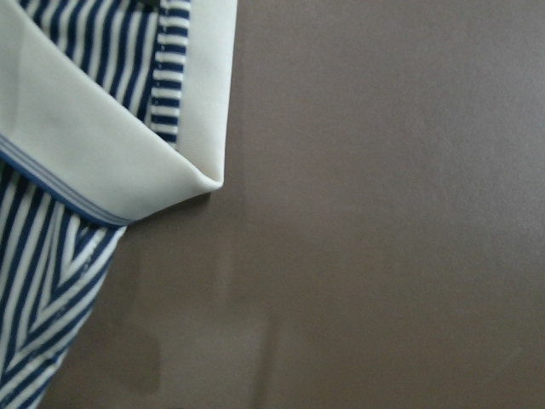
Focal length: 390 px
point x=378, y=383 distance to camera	19.3 cm
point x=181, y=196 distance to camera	14.9 cm
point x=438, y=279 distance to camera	20.1 cm
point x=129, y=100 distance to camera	14.8 cm
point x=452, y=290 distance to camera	20.4 cm
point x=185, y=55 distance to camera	15.0 cm
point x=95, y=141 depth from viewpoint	14.1 cm
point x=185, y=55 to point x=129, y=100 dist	2.7 cm
